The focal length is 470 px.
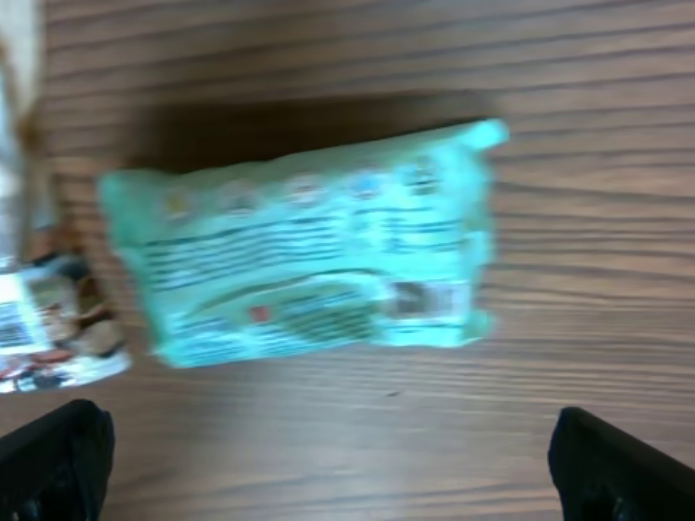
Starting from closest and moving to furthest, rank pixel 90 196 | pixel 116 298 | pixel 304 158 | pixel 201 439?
pixel 304 158
pixel 90 196
pixel 116 298
pixel 201 439

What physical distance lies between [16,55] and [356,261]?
12.2cm

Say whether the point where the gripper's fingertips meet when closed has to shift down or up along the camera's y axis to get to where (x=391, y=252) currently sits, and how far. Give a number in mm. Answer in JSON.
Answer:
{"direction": "up", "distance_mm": 37}

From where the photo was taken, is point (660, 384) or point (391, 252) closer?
point (391, 252)

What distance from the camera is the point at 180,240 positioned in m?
0.144

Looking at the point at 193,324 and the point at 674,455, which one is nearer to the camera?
the point at 193,324

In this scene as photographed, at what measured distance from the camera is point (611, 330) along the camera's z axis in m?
0.195

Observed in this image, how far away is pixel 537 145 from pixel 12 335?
0.648ft

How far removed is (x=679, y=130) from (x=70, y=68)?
0.653ft

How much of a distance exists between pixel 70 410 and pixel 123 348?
0.417ft

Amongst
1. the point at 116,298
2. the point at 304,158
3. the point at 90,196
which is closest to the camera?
the point at 304,158

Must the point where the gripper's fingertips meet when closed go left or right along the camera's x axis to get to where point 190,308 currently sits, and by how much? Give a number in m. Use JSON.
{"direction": "left", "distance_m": 0.047}

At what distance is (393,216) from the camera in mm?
149

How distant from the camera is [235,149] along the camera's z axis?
0.526 feet

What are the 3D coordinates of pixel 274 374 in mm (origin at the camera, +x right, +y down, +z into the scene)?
(-33, 51, 208)

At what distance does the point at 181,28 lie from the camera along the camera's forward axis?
142 mm

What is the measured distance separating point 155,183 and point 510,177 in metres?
0.117

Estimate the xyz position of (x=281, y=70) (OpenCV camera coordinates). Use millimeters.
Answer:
(-21, -60, 148)

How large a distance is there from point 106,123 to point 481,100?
125 mm

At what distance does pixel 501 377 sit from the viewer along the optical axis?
20.8 centimetres

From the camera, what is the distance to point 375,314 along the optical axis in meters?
0.167

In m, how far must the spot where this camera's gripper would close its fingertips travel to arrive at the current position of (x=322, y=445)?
0.147

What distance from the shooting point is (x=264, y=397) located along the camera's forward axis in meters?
0.215

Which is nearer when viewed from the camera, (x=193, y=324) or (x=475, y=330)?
(x=193, y=324)

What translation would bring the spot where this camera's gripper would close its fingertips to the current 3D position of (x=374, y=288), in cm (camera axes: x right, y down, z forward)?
(1.4, -2.4, 6.7)

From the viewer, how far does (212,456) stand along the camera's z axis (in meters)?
0.236

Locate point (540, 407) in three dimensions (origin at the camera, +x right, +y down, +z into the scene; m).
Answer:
(0.087, 0.067, 0.216)
